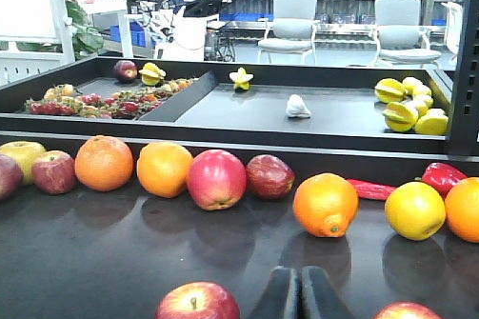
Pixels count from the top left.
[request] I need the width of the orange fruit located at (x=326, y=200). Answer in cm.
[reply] 9.0cm
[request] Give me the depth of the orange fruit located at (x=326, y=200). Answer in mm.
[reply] 651mm
